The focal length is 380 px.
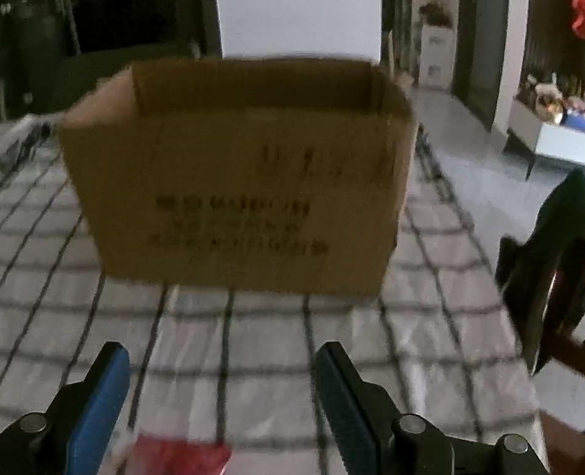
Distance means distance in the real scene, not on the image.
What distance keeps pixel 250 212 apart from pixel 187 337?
4.09 inches

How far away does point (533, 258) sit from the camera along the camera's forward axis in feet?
1.273

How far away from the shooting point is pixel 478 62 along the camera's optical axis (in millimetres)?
2651

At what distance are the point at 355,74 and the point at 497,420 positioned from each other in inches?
11.68

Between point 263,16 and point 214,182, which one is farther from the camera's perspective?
point 263,16

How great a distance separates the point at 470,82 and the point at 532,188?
1441 millimetres

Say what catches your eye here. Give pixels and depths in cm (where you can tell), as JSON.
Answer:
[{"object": "open cardboard box", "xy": [242, 179], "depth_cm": 23.0}, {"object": "dark garment", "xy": [569, 216]}]

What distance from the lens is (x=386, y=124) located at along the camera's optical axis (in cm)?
20.2

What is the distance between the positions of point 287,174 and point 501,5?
2.941m

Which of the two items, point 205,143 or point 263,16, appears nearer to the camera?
point 205,143

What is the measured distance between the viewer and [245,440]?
8.15 inches

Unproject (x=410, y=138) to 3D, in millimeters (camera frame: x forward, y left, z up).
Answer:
(210, -70, 56)

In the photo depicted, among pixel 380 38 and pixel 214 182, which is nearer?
pixel 214 182

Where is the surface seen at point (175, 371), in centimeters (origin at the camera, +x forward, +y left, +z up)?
(24.2, 7.8, -9.3)

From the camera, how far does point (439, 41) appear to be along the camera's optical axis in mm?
2951

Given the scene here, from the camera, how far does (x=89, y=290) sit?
0.295 metres

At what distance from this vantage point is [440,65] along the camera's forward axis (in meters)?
3.081

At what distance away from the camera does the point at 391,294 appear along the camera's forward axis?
11.88 inches
